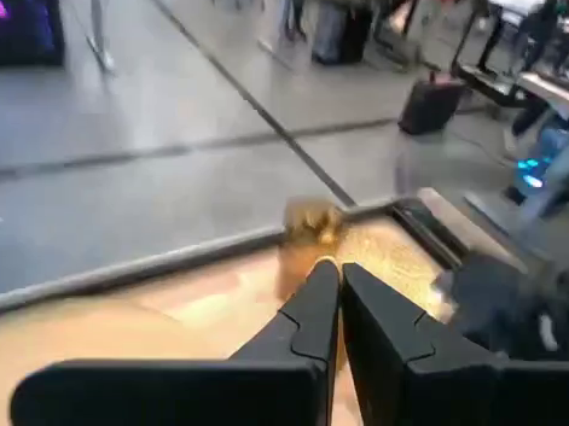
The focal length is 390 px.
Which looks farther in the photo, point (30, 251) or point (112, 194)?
point (112, 194)

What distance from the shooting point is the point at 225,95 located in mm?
3035

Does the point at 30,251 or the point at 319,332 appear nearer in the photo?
the point at 319,332

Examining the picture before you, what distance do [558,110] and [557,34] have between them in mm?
1820

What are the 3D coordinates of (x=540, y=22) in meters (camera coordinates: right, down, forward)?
(2.192, -1.632, 3.234)

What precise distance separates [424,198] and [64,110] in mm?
2376

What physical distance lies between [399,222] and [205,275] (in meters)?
0.421

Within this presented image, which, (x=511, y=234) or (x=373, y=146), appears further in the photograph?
(x=373, y=146)

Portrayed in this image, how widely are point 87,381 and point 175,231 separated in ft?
6.248

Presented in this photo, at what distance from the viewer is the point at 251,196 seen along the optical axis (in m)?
2.176

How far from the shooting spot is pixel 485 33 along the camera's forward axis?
3.890 m

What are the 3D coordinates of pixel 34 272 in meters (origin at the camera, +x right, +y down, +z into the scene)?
(-0.978, 0.232, 1.556)

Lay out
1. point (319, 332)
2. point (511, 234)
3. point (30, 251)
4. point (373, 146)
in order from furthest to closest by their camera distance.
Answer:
point (373, 146) > point (511, 234) > point (30, 251) > point (319, 332)

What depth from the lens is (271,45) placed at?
406.9 centimetres

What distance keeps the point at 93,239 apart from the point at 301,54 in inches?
120.31

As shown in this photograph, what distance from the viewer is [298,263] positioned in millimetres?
552

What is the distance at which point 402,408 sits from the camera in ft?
0.192

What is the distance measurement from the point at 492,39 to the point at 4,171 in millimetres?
4232

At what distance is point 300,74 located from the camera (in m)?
3.675

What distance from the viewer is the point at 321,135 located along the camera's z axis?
9.365ft

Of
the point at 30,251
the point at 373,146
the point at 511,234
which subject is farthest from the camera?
the point at 373,146

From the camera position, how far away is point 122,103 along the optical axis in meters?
2.658

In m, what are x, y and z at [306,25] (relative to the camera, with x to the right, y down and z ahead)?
(0.236, -1.997, 4.155)
